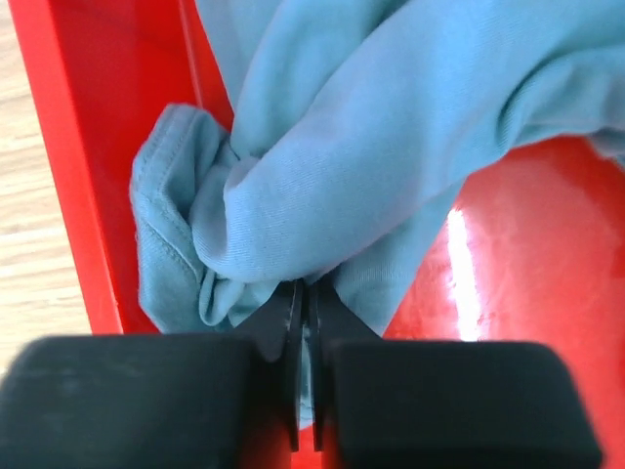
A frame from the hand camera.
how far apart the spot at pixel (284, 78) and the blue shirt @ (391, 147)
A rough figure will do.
roughly 5 centimeters
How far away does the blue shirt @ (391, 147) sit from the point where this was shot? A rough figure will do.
roughly 10 centimeters
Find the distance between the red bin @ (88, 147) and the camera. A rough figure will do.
roughly 12 centimeters
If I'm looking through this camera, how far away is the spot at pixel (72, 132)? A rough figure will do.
roughly 11 centimeters
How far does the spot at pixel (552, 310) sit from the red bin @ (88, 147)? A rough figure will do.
roughly 19 centimeters
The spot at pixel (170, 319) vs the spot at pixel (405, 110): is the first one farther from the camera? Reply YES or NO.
YES
